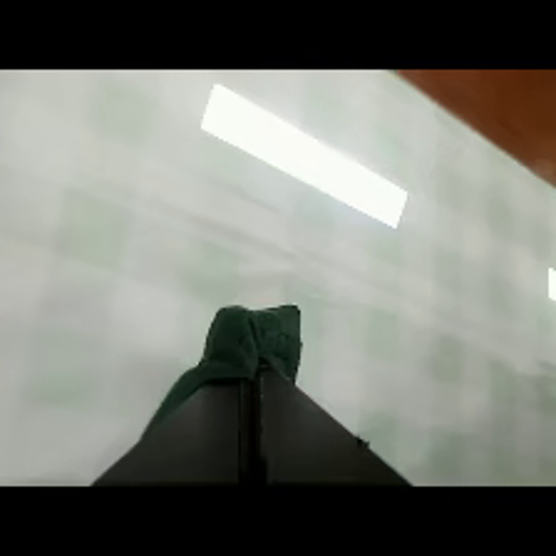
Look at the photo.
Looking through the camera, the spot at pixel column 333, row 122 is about 465 mm away.
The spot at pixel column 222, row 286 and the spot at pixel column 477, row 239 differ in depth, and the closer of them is the spot at pixel column 222, row 286.
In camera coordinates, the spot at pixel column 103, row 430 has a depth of 311 mm.
